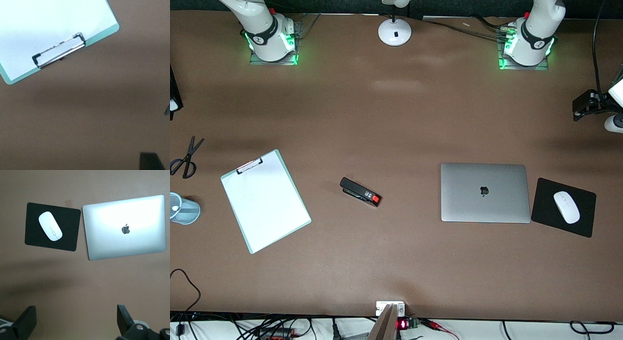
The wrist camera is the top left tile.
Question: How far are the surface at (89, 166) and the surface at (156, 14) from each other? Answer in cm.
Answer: ~30.1 cm

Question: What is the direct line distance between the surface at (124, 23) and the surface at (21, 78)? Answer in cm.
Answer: ~20.2 cm

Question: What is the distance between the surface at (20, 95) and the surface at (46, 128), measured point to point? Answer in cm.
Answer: ~7.8 cm

